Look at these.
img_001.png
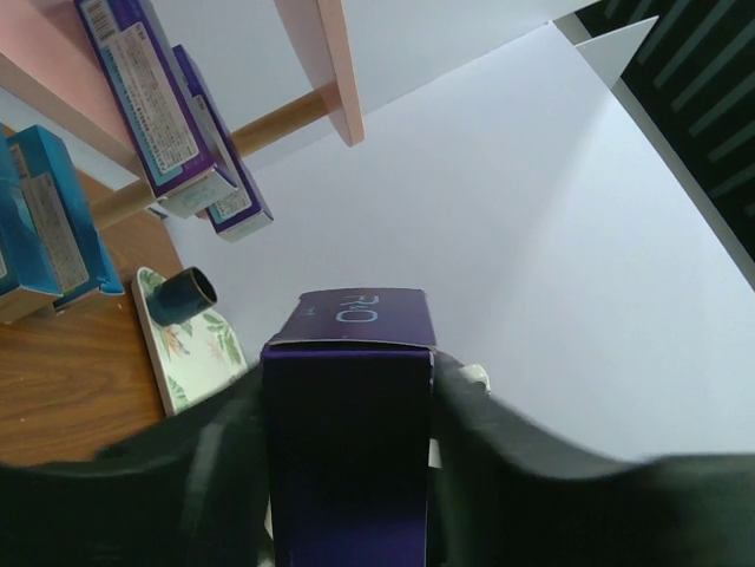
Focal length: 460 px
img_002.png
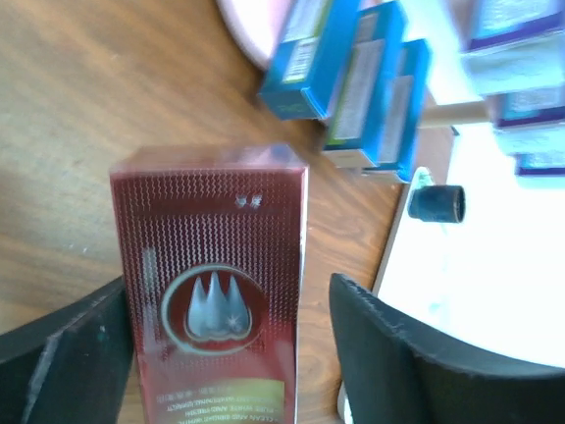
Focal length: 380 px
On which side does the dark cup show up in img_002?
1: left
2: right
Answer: 2
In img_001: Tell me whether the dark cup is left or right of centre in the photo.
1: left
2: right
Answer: 1
